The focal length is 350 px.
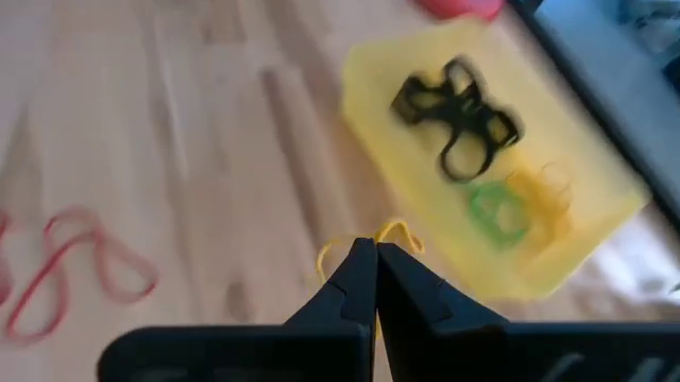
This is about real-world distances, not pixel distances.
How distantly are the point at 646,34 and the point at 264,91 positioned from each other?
10.856 feet

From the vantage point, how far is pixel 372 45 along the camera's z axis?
313 mm

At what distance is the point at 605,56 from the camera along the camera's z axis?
225.6 centimetres

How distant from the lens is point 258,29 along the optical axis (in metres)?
0.377

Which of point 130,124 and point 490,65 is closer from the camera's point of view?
point 130,124

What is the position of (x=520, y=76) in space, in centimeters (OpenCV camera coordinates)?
(20.5, -13.8, 40.8)

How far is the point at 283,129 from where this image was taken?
32.5cm

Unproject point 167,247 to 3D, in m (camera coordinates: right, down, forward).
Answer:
(-0.133, 0.041, 0.254)

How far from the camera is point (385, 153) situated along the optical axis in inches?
13.02

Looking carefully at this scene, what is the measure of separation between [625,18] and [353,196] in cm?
334.6

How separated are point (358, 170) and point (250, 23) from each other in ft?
0.688

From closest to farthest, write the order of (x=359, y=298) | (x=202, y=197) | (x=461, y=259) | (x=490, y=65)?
1. (x=359, y=298)
2. (x=202, y=197)
3. (x=461, y=259)
4. (x=490, y=65)

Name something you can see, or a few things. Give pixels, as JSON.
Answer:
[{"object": "thin yellow band", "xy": [393, 224]}]

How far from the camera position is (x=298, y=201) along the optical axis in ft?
0.972

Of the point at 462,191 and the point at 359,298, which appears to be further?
the point at 462,191

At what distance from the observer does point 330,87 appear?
14.33 inches

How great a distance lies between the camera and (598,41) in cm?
232.9

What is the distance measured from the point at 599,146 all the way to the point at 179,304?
45.4 centimetres
